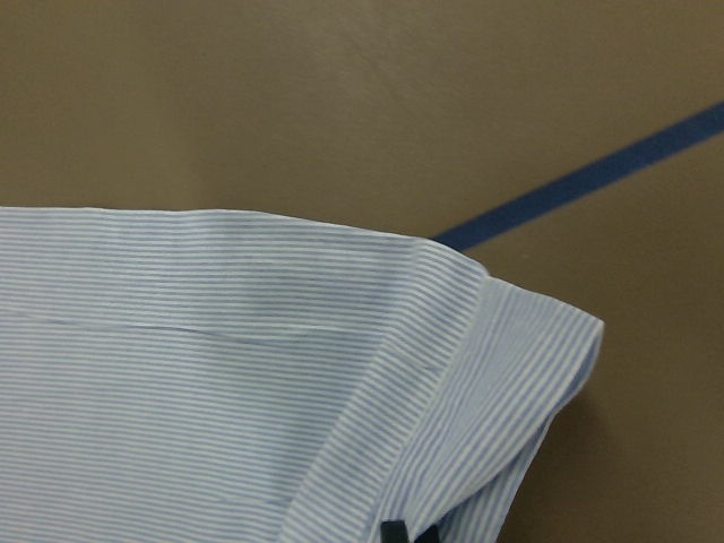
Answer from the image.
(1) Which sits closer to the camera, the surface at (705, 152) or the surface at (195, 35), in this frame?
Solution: The surface at (705, 152)
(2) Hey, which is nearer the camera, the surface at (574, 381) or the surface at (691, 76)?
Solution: The surface at (574, 381)
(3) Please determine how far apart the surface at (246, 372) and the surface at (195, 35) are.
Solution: Around 5.9 inches
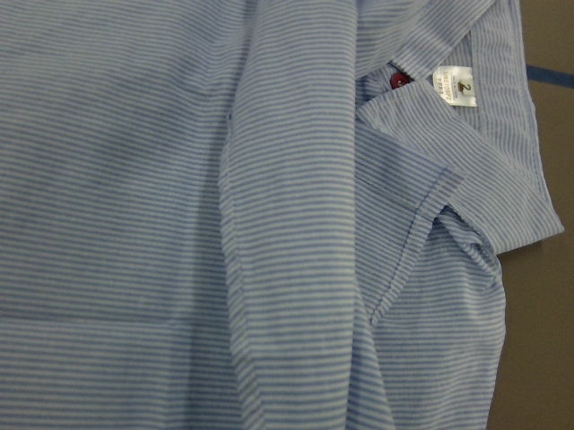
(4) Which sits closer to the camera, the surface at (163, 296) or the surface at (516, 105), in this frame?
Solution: The surface at (163, 296)
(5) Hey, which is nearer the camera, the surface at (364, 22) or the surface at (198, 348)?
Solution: The surface at (198, 348)
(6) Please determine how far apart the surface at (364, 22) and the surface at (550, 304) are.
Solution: Around 6.7 inches
